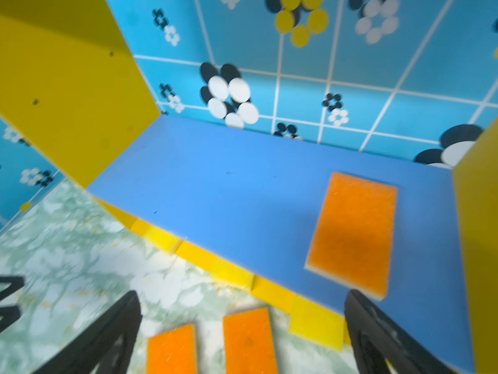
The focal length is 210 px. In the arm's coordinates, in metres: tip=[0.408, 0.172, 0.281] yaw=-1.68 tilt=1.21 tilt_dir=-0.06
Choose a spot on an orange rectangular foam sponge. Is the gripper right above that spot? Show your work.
Orange rectangular foam sponge: pixel (352, 244)
Spot straight below the gripper: (259, 359)
Gap right in the picture ~ 0.102 m
Gap up in the picture ~ 0.076 m
Picture right, in the arm's axes = (cos(yaw), sin(yaw)) = (cos(-1.68), sin(-1.68)) = (-0.109, -0.994)
Picture up, in the arm's axes = (-sin(yaw), cos(yaw)) = (0.994, -0.109)
Move = gap right * picture right + gap up * picture up = 0.102 * (-0.109, -0.994) + 0.076 * (0.994, -0.109) = (0.064, -0.110) m
Target = tip + move = (0.408, 0.172) + (0.064, -0.110) = (0.472, 0.062) m
Distance to move = sqrt(0.064**2 + (-0.110)**2) = 0.127 m
Lined up (within 0.02 m)? 0.127 >= 0.02, so no
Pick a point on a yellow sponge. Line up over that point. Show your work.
Yellow sponge: pixel (316, 324)
Spot straight below the gripper: (259, 359)
Gap right in the picture ~ 0.078 m
Gap up in the picture ~ 0.035 m
Picture right, in the arm's axes = (cos(yaw), sin(yaw)) = (cos(-1.68), sin(-1.68)) = (-0.109, -0.994)
Picture up, in the arm's axes = (-sin(yaw), cos(yaw)) = (0.994, -0.109)
Move = gap right * picture right + gap up * picture up = 0.078 * (-0.109, -0.994) + 0.035 * (0.994, -0.109) = (0.026, -0.081) m
Target = tip + move = (0.408, 0.172) + (0.026, -0.081) = (0.434, 0.091) m
Distance to move = sqrt(0.026**2 + (-0.081)**2) = 0.085 m
Lined up before moving (within 0.02 m)? 0.085 >= 0.02, so no
